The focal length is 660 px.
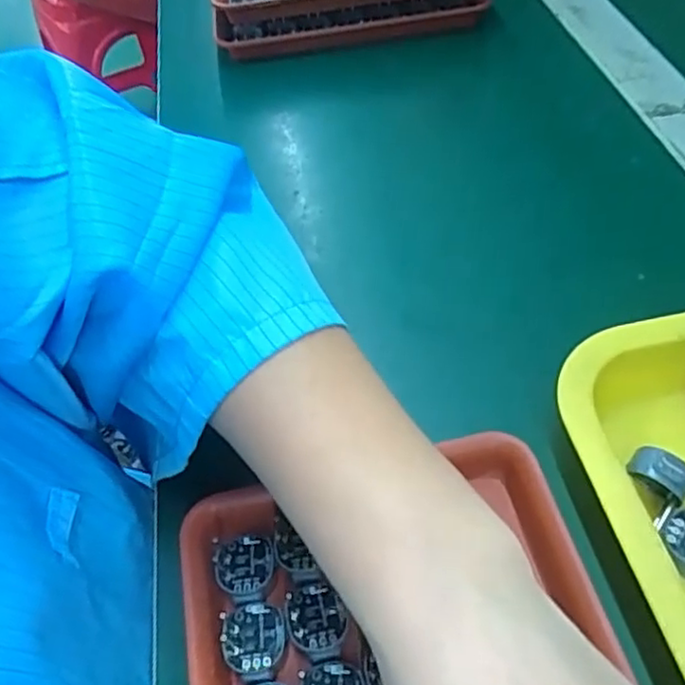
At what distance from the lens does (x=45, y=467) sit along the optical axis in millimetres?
240

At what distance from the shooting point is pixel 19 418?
0.736 feet

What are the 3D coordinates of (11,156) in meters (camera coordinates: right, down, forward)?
(-0.105, -0.059, 0.205)

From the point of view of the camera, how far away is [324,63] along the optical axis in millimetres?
587

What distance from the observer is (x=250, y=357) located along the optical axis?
8.22 inches

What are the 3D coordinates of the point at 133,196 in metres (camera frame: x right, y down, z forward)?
(-0.067, -0.047, 0.208)

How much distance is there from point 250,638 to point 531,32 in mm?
514

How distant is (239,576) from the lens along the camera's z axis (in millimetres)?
278

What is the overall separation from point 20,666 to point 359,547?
0.340 ft

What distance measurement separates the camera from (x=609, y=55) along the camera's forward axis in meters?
0.538

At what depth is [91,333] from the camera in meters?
0.228

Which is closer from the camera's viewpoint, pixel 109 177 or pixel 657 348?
pixel 109 177

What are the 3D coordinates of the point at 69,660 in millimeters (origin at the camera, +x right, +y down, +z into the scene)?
(-87, 102, 208)

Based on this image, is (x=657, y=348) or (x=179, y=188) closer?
(x=179, y=188)

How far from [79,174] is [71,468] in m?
0.113

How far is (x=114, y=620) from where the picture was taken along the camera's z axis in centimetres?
25.3

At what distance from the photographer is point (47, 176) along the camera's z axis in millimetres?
208

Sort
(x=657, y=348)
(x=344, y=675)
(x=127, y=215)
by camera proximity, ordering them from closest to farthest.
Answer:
(x=127, y=215) → (x=344, y=675) → (x=657, y=348)

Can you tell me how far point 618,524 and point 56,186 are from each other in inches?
9.39

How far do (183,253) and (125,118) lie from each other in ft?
0.177

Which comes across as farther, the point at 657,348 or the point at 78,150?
the point at 657,348

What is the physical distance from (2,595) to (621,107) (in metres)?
0.477

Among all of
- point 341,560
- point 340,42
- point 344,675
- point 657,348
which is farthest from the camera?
point 340,42
